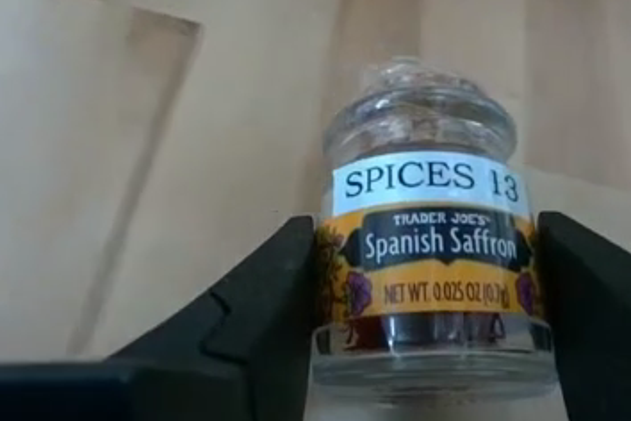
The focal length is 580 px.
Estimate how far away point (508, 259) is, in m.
0.088
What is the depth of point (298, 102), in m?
0.132
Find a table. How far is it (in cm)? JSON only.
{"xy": [9, 118], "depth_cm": 11.7}
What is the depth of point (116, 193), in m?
0.114
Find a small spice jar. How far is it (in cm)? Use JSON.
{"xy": [425, 232], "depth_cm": 8.6}
